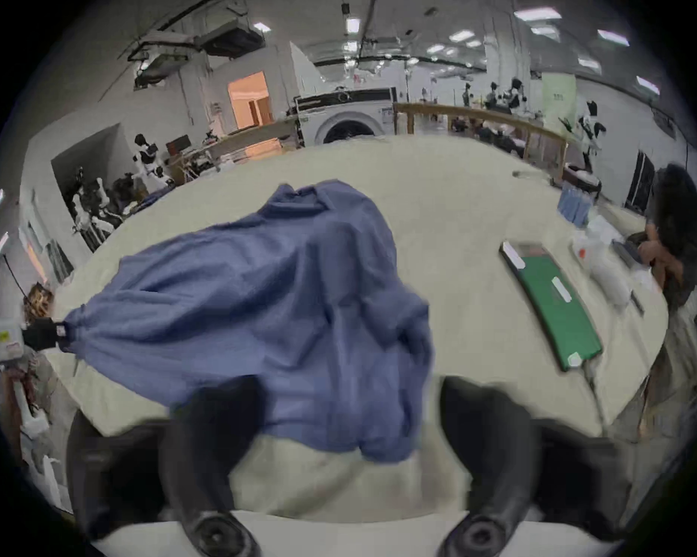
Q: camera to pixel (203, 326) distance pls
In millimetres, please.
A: It's 174 mm away.
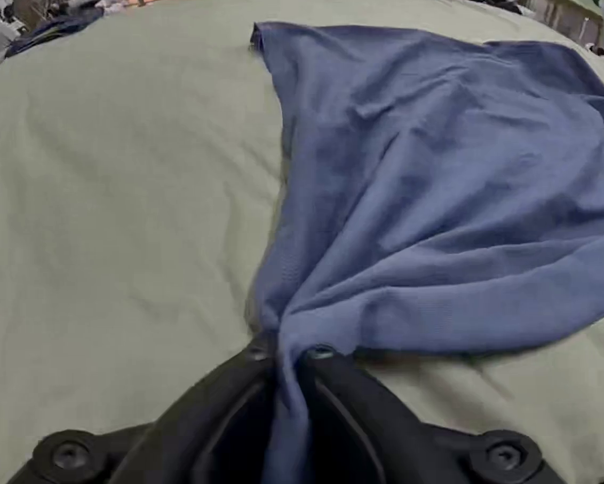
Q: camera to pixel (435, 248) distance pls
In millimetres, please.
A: It's 175 mm away.
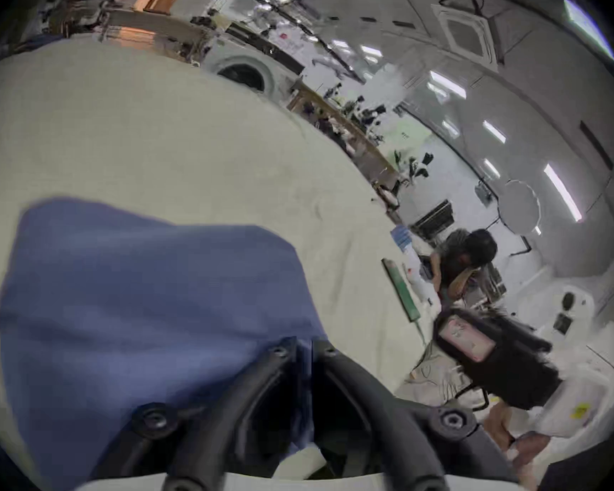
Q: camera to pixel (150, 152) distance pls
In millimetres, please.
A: It's 171 mm away.
